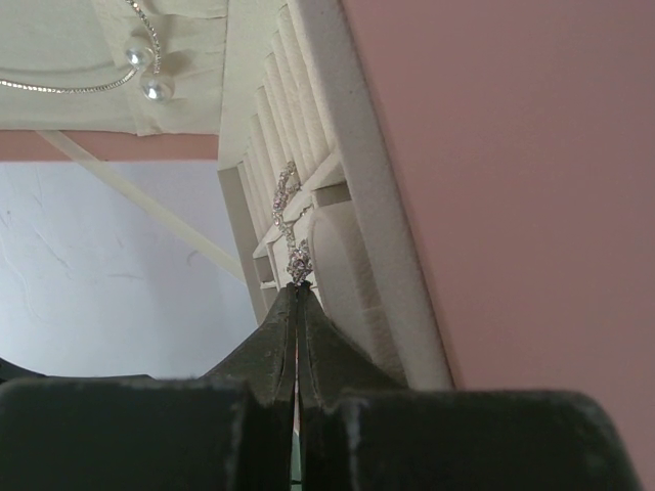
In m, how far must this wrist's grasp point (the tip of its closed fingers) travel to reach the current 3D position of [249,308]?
0.57

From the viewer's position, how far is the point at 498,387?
0.254 feet

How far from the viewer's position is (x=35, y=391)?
31mm

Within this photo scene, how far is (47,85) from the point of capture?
215 mm

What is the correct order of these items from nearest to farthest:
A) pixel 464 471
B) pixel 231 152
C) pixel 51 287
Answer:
pixel 464 471 → pixel 231 152 → pixel 51 287

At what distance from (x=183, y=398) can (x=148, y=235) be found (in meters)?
0.57

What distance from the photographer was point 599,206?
0.280 ft

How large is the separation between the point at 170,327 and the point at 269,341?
61.7 centimetres

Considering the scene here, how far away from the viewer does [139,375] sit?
27.03 inches

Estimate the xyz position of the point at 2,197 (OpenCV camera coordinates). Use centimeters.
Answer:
(-36.0, -5.3, 46.5)

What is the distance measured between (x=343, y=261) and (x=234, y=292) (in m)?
0.60

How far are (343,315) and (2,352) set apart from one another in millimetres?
655

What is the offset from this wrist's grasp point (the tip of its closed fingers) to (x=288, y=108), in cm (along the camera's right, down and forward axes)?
(-0.5, -6.8, 1.6)

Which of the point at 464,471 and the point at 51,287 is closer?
the point at 464,471

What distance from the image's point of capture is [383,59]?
0.256 feet

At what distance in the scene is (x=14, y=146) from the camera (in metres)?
0.26

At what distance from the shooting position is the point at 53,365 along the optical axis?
2.003 feet

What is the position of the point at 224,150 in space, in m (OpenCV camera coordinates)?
(-0.061, -0.056, 0.259)

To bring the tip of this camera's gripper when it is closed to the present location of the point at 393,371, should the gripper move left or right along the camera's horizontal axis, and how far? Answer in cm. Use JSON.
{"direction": "right", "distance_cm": 2.2}

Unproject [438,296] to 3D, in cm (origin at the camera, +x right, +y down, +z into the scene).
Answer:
(1.9, 0.8, 7.5)

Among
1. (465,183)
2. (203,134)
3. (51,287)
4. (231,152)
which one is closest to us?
(465,183)

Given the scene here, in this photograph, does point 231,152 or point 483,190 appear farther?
point 231,152

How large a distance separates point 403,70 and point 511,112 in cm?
2.2

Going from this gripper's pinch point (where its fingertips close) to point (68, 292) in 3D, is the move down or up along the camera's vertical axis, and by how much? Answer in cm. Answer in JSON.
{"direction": "down", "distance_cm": 4.4}

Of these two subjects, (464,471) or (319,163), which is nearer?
(464,471)

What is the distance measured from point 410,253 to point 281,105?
0.11m

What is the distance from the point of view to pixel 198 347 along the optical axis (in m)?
0.70
